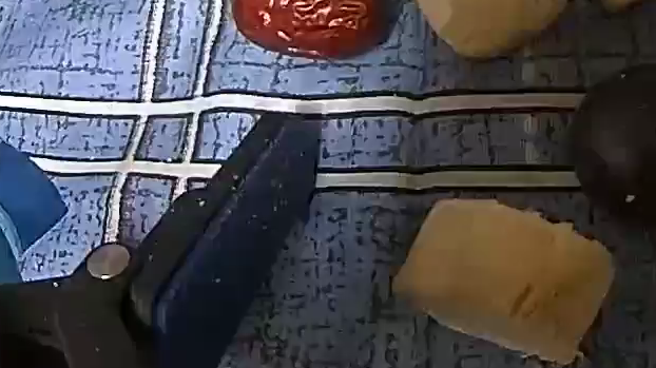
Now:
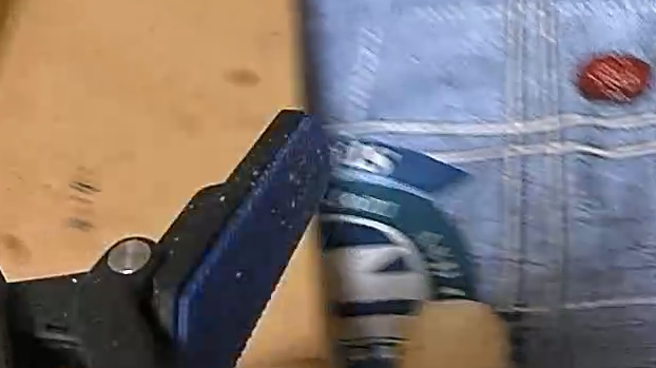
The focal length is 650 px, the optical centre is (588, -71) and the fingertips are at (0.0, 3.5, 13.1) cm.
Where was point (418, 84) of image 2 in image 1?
[47, 11]
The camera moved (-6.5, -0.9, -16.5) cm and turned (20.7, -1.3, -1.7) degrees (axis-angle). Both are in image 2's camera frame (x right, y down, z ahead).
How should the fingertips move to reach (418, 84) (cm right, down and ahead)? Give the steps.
Match in image 1: (47, 11)
Lens distortion: too large to triangulate
Depth by eye ≈ 27.6 cm
Right of the camera ≈ -7.6 cm
Down from the camera ≈ 6.9 cm
Offset = (right, down, depth) − fingertips = (-7.6, 6.9, 27.6) − (0.0, 3.5, 13.1) = (-7.6, 3.4, 14.5) cm
Is that point where the fingertips would close? no
